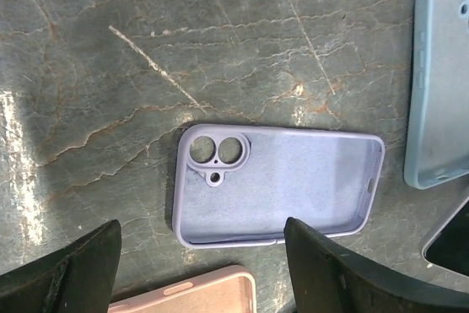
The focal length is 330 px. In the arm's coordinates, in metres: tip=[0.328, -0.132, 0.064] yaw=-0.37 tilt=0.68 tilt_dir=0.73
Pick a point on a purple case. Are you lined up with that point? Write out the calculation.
Purple case: at (313, 176)
Where the gripper would land if it went straight down: (174, 196)
Gap right in the image ≈ 0.102 m
Gap up in the image ≈ 0.001 m
Image right, in the arm's axes = (cos(yaw), sin(yaw)) = (cos(-0.37), sin(-0.37)) = (0.932, -0.362)
Image up, in the arm's axes = (-sin(yaw), cos(yaw)) = (0.362, 0.932)
Move = gap right * image right + gap up * image up = 0.102 * (0.932, -0.362) + 0.001 * (0.362, 0.932) = (0.095, -0.036) m
New position = tip + move = (0.328, -0.132) + (0.095, -0.036) = (0.423, -0.168) m
Distance to move = sqrt(0.095^2 + (-0.036)^2) = 0.102 m
Lined up (within 0.02 m)? 0.102 >= 0.02, so no
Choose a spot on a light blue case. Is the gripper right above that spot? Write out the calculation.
Light blue case: at (439, 148)
Where the gripper would land if it went straight down: (174, 196)
Gap right in the image ≈ 0.221 m
Gap up in the image ≈ 0.015 m
Image right, in the arm's axes = (cos(yaw), sin(yaw)) = (cos(-0.37), sin(-0.37)) = (0.932, -0.362)
Image up, in the arm's axes = (-sin(yaw), cos(yaw)) = (0.362, 0.932)
Move = gap right * image right + gap up * image up = 0.221 * (0.932, -0.362) + 0.015 * (0.362, 0.932) = (0.211, -0.066) m
New position = tip + move = (0.328, -0.132) + (0.211, -0.066) = (0.539, -0.198) m
Distance to move = sqrt(0.211^2 + (-0.066)^2) = 0.221 m
Lined up (within 0.02 m)? 0.221 >= 0.02, so no
